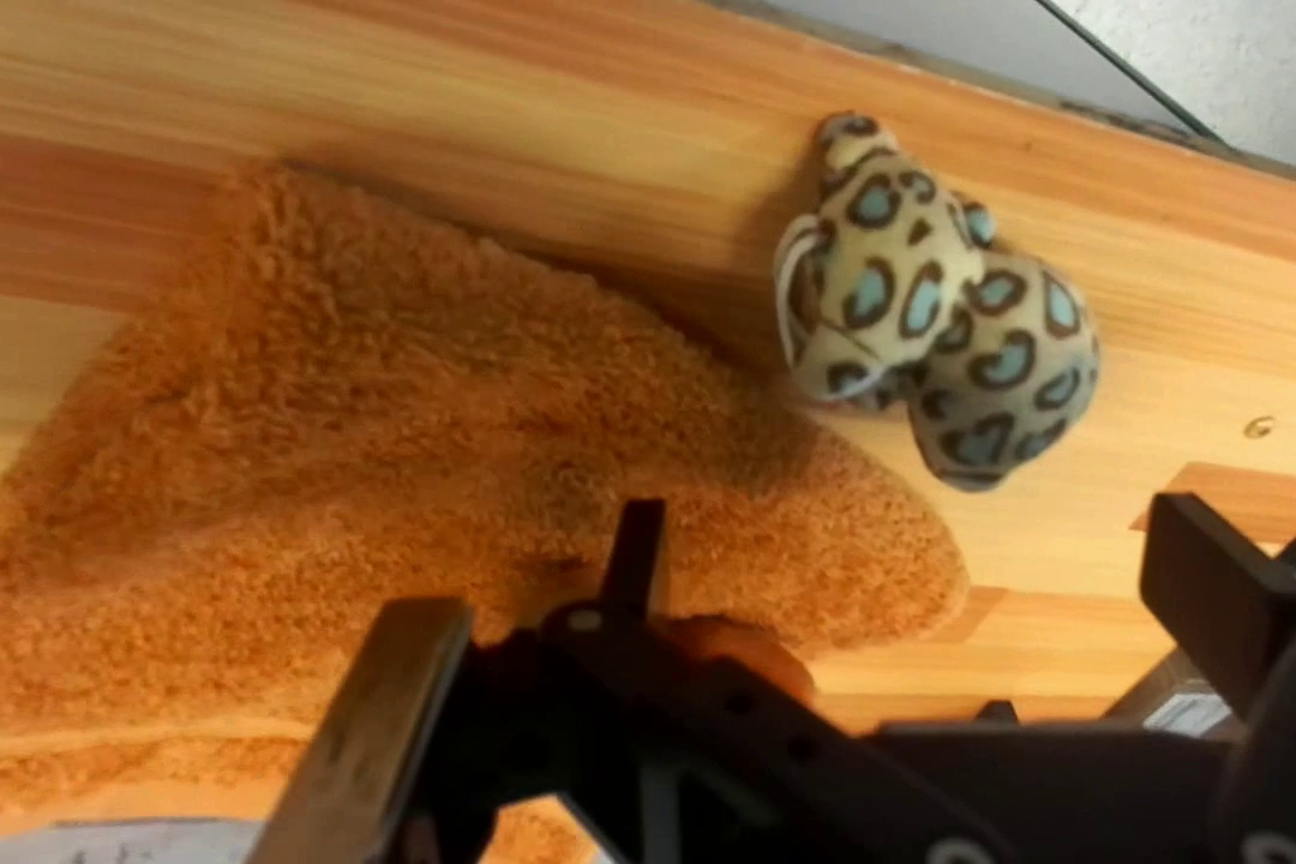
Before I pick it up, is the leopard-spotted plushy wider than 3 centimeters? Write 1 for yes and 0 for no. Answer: 1
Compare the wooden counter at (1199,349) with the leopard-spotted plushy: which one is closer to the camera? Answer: leopard-spotted plushy
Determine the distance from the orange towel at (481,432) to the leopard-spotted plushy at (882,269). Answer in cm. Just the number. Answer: 8.0
